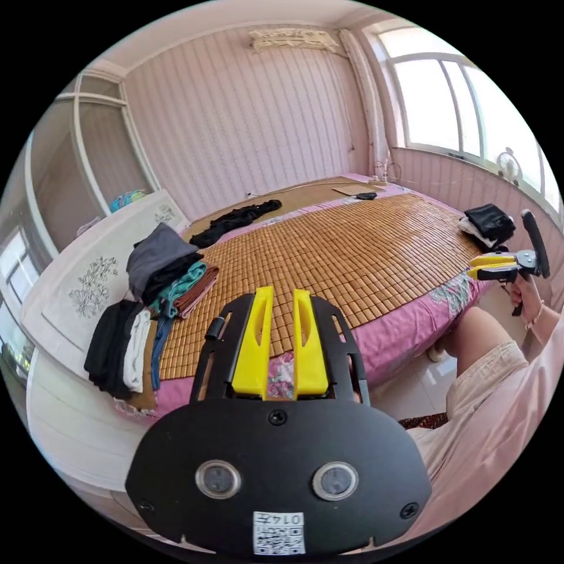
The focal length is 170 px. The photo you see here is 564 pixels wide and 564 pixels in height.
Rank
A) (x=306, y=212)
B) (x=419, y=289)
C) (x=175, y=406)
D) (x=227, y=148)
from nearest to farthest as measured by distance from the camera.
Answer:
(x=175, y=406) < (x=419, y=289) < (x=306, y=212) < (x=227, y=148)

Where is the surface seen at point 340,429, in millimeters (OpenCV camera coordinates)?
(18, 47, 41)

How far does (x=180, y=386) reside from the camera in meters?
0.406

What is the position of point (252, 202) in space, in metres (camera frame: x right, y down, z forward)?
(-0.366, -0.962, 1.739)

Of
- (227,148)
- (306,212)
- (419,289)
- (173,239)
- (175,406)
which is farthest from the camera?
(227,148)

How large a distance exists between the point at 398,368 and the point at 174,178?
263.4 cm

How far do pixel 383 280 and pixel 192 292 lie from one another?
780mm

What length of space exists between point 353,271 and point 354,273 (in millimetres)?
14

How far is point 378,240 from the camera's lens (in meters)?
0.708

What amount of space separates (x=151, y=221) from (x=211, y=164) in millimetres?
982

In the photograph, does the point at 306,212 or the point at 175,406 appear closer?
the point at 175,406

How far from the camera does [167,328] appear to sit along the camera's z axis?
59.7cm

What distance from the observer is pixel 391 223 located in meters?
0.785

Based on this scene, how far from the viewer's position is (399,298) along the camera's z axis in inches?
18.38

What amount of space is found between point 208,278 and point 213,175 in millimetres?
1700

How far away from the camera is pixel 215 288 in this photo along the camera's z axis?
751mm

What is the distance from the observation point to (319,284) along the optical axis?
606 millimetres

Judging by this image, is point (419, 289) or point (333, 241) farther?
point (333, 241)

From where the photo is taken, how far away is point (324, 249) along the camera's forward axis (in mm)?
755

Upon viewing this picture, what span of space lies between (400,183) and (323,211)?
155.2cm

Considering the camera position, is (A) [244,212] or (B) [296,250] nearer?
(B) [296,250]

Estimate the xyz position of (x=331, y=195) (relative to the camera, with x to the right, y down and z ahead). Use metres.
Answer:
(0.411, -0.798, 1.291)

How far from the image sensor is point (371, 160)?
1627mm
